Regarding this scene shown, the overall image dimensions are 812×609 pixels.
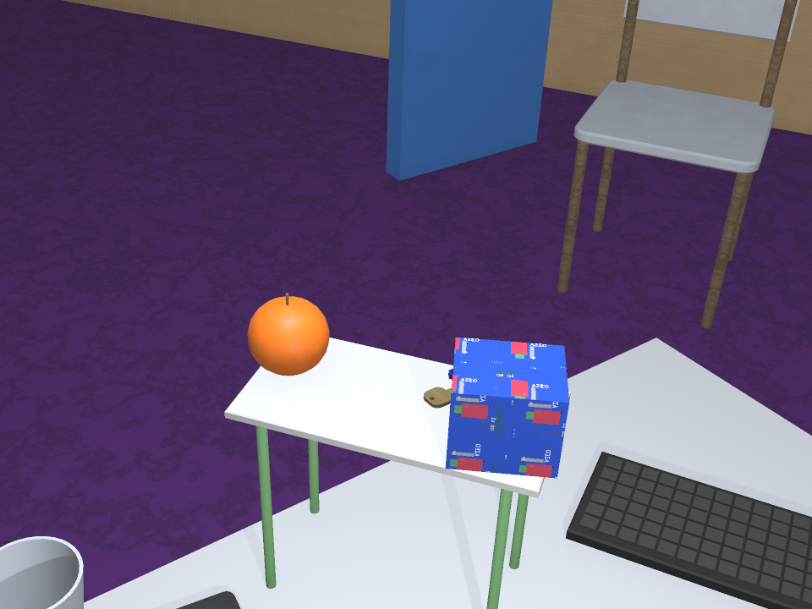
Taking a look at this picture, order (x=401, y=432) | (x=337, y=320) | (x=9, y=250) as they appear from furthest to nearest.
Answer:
(x=9, y=250)
(x=337, y=320)
(x=401, y=432)

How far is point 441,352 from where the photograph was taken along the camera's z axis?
233.5 centimetres

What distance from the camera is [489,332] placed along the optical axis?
2412 mm

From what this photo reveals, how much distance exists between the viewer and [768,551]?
0.926 metres

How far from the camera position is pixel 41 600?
0.827 metres

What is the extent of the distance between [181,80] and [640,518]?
3.250 metres

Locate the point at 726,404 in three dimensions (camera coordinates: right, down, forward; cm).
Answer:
(37.7, 11.8, 114.1)

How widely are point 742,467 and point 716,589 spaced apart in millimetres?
189

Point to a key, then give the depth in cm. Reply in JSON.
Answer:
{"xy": [437, 397], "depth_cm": 79.5}

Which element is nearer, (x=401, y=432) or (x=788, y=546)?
(x=401, y=432)

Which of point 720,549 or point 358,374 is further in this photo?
point 720,549

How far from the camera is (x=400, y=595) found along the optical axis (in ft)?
2.912

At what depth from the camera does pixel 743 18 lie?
2435 millimetres

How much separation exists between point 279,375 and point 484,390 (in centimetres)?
20.6

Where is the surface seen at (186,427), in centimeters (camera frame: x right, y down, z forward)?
(-47.0, 26.3, 207.1)

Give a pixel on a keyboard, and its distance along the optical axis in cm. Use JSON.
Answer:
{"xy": [697, 533], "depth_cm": 94.2}

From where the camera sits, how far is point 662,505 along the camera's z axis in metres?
0.973

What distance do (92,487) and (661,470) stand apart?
127.1 centimetres

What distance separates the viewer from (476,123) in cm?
319.8
